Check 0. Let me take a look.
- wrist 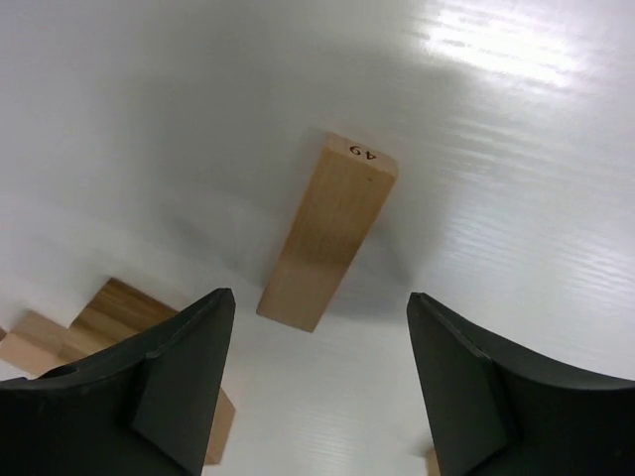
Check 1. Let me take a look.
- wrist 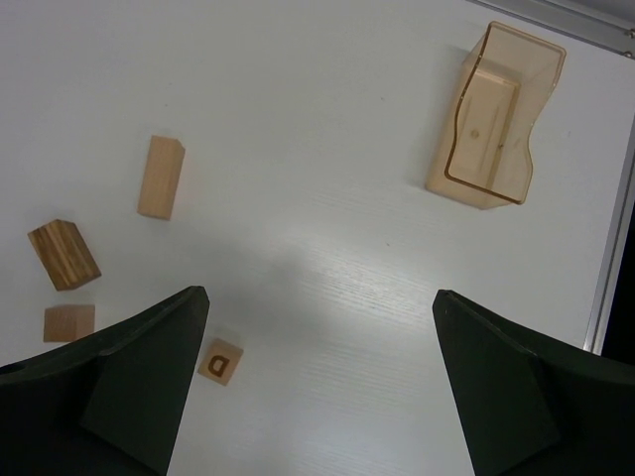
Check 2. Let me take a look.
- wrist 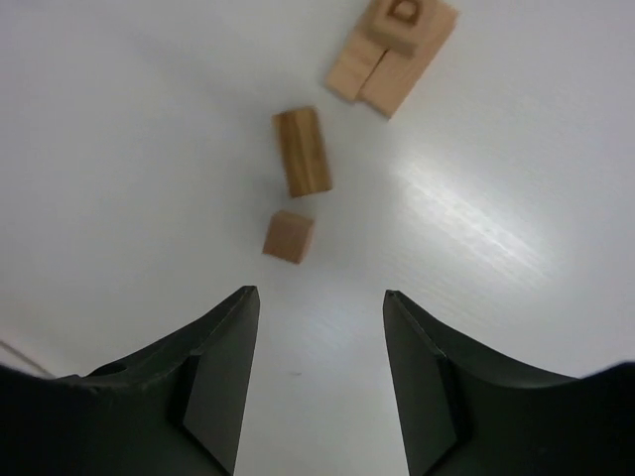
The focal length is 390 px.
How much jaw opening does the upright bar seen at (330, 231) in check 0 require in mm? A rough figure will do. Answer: Approximately 25 millimetres.
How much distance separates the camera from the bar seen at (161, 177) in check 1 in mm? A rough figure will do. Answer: Estimated at 360 millimetres.
